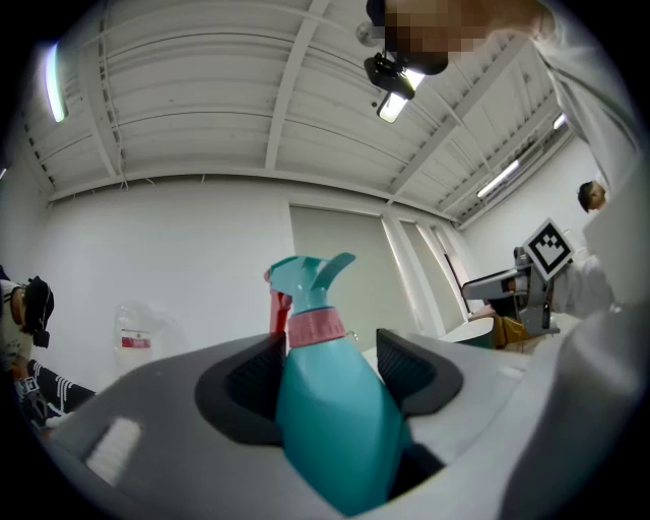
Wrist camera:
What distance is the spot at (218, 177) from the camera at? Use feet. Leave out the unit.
4.6
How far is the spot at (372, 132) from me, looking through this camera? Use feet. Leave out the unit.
4.7
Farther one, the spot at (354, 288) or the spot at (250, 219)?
spot at (354, 288)
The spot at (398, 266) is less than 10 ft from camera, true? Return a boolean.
True
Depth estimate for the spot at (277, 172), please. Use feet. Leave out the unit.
4.9
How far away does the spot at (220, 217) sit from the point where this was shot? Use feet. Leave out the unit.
3.9
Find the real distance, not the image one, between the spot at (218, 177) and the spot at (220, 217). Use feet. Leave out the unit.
2.2
